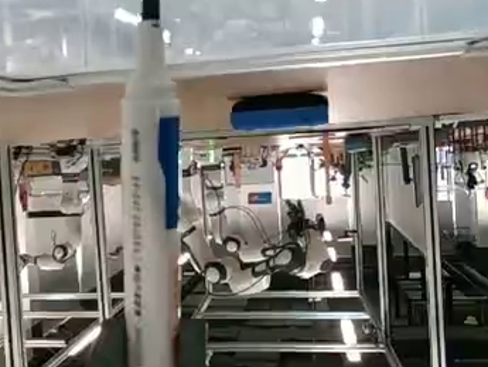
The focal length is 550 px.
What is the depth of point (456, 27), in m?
0.225
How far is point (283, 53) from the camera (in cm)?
25.6
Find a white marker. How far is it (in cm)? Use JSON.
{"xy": [149, 104], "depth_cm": 12.9}
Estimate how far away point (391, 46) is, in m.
0.258
